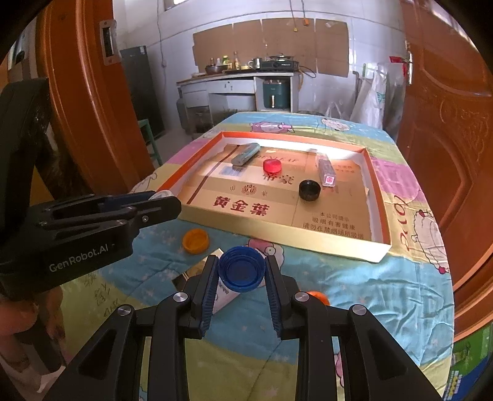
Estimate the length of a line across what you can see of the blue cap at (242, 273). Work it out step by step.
Actual size ≈ 3.0 cm
Edges: (242, 245), (242, 292)
Apparent size = 292 - 245 = 47 px
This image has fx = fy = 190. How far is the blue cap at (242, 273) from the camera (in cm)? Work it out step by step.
Depth = focal length · actual size / apparent size = 190 · 3.0 / 47 = 12.1 cm
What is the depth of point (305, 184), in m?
0.249
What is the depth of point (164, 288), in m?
0.179
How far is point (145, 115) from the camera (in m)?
2.212
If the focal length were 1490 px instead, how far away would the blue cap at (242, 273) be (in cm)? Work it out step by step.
Depth = focal length · actual size / apparent size = 1490 · 3.0 / 47 = 95.1 cm
